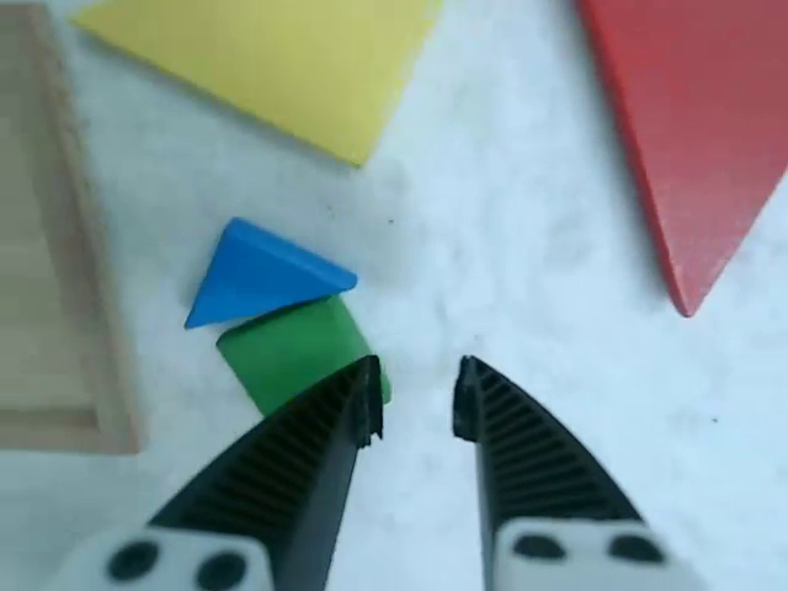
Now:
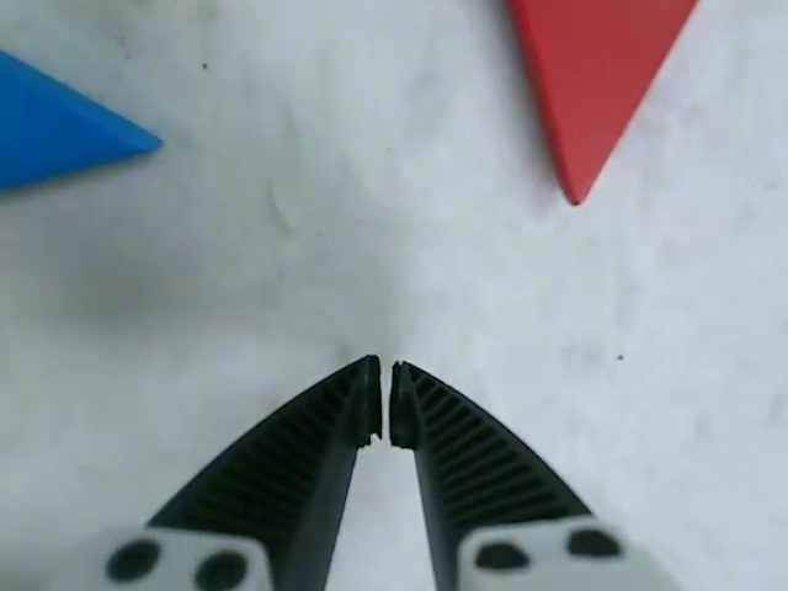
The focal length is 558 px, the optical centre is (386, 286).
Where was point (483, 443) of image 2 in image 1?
on the gripper
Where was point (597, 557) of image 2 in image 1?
on the gripper
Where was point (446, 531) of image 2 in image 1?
on the gripper
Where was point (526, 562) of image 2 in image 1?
on the gripper
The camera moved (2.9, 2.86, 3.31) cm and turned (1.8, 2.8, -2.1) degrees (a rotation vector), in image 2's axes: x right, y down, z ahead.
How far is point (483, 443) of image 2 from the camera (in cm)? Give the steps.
In image 1: it moves with the camera, so can't triangulate
Depth: about 9.9 cm
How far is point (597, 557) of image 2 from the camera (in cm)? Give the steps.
In image 1: it moves with the camera, so can't triangulate
Depth: about 7.3 cm
